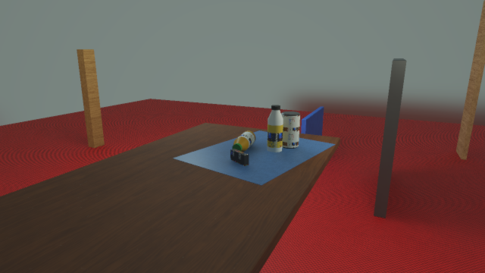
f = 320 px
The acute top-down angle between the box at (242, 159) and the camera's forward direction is 37°.
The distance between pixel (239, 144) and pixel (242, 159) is 10 cm.
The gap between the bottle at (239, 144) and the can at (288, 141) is 9 cm.
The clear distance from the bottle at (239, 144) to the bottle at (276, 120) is 5 cm.
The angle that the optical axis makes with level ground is 15°.
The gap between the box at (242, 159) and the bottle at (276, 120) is 14 cm.
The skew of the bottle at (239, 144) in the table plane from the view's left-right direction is 73°.
